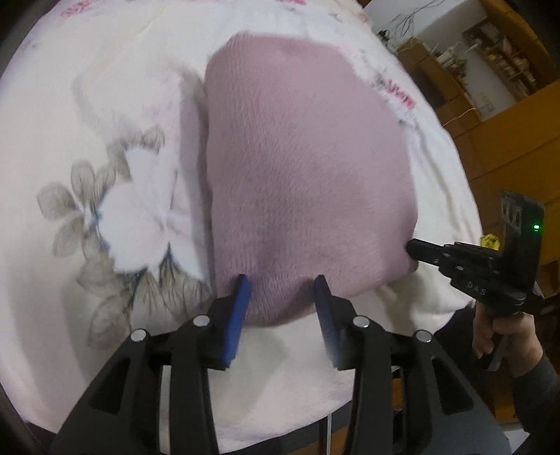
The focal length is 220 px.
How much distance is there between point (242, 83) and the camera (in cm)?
10.1

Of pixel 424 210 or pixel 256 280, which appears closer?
pixel 256 280

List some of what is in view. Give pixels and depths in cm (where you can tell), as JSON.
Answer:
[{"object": "pink knitted garment", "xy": [301, 175], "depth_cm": 10.7}, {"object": "white blanket", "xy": [105, 105]}]

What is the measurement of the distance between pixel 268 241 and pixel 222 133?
0.203 ft

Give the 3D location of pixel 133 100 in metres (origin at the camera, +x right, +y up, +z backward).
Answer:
(-0.098, 0.086, -0.098)

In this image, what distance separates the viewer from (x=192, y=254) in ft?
0.333

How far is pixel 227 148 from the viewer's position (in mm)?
101

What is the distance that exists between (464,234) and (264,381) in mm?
445

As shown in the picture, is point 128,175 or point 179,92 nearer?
point 128,175

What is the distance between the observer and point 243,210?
0.327 feet

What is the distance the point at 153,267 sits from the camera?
0.089 m

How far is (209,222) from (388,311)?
169 millimetres

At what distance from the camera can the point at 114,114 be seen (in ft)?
0.290

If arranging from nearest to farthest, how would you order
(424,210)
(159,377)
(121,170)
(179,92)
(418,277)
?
1. (159,377)
2. (121,170)
3. (179,92)
4. (418,277)
5. (424,210)

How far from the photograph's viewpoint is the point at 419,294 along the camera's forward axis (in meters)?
0.197

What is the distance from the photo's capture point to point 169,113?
0.361ft

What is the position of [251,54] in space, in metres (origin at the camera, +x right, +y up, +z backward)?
(-0.019, 0.112, -0.101)

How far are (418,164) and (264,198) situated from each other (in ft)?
0.978
